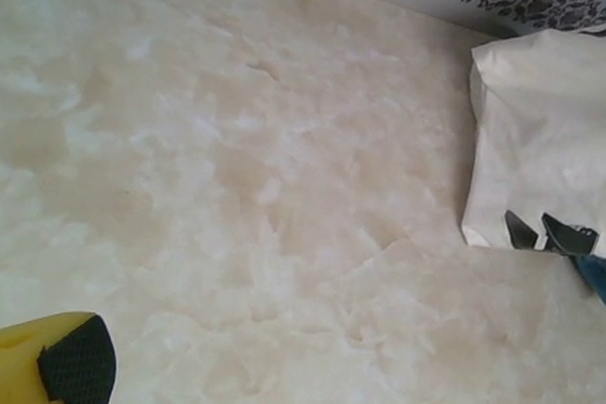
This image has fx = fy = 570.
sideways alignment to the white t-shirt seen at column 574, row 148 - Right: 0.152 m.
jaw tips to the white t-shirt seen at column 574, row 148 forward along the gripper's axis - 0.361 m.
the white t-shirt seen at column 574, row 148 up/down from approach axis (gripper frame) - Down: 0.149 m.
